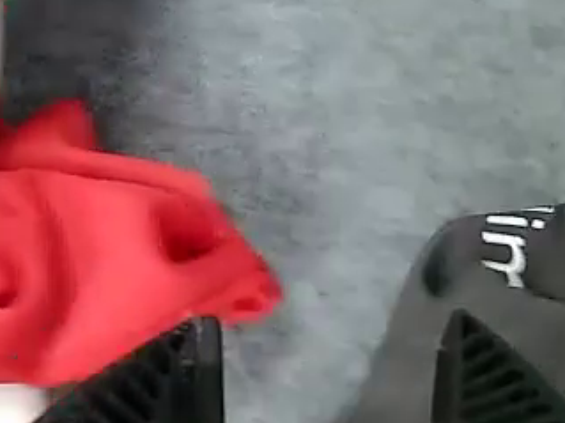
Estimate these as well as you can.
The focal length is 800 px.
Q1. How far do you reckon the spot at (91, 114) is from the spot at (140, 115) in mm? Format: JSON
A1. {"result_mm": 14}

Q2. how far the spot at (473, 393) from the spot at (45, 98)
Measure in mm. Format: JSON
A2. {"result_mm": 168}

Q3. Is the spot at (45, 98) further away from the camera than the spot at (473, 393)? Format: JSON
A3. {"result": true}

